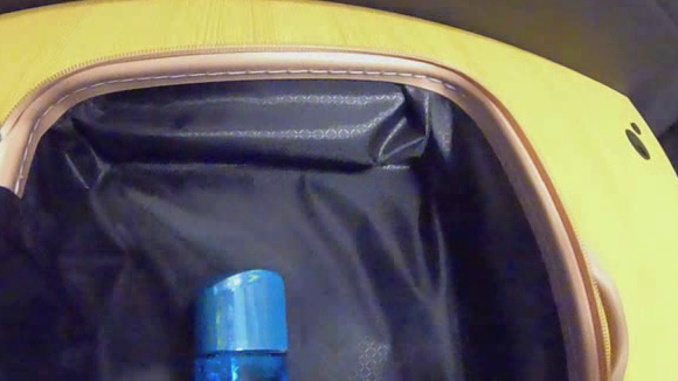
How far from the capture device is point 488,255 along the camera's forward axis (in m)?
0.172

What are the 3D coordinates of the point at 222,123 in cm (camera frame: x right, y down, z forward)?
(-5.5, -3.8, 17.4)

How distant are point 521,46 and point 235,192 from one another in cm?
42.5

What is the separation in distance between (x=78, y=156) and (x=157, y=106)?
0.048 metres

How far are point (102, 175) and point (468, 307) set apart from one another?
0.203 meters

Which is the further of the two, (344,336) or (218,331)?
(344,336)

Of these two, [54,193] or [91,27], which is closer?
[54,193]

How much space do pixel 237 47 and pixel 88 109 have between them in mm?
78

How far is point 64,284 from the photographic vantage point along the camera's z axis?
0.400 feet

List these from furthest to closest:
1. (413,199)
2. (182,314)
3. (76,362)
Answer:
(413,199), (182,314), (76,362)

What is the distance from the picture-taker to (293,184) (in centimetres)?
19.8

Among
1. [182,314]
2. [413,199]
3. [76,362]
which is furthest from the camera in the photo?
[413,199]

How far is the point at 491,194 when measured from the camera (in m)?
0.176

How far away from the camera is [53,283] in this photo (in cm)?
11.4

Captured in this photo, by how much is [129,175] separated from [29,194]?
6.3cm

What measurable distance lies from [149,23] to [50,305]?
277 millimetres

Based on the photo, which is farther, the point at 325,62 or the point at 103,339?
the point at 325,62

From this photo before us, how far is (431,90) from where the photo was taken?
193 millimetres

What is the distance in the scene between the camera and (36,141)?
0.385ft

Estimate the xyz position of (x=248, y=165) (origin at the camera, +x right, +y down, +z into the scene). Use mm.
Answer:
(-47, -16, 193)

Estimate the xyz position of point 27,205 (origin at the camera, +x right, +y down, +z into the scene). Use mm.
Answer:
(-118, 3, 107)

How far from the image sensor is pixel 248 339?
11.9cm

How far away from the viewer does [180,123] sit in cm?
16.6
